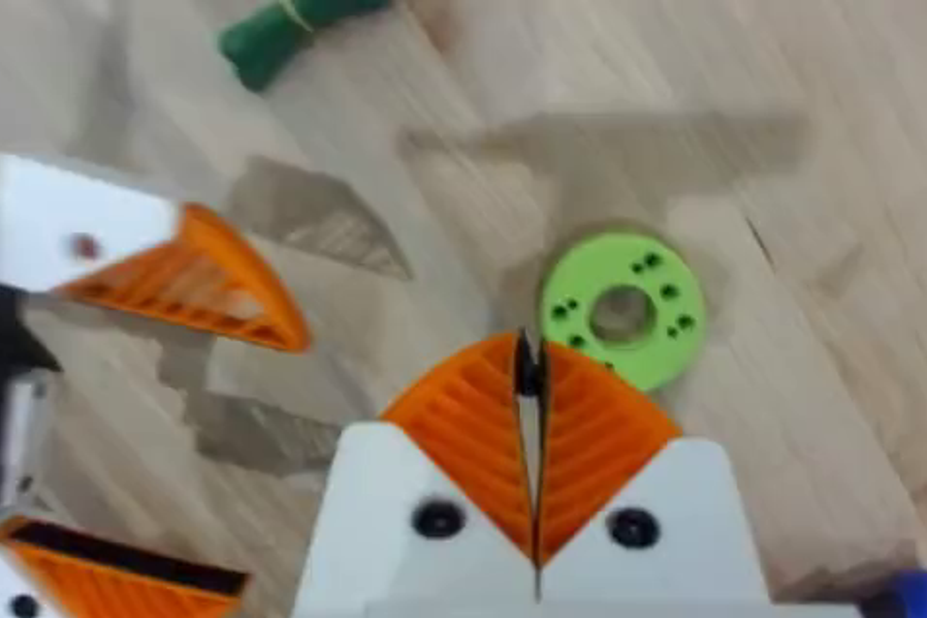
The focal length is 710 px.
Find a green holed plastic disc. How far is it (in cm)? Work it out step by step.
Pixel: (621, 312)
Edges: (557, 264), (701, 343)
Size in pixels = √((701 - 557)² + (343 - 264)²) = 164 px
True size ≈ 9.0 cm
Distance from the camera = focal length · true size / size in pixels = 710 · 9.0 / 164 = 39.0 cm
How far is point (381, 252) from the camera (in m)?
0.40
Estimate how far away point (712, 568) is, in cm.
12.9
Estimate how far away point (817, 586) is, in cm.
44.9
